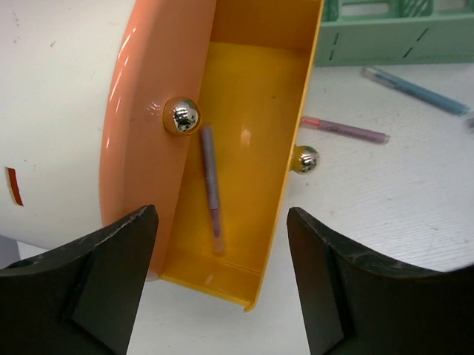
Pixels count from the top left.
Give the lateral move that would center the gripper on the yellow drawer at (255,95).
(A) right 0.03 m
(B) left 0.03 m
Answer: A
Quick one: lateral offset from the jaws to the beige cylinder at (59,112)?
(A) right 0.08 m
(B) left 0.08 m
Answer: B
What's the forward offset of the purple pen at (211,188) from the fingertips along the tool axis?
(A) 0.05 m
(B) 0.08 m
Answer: B
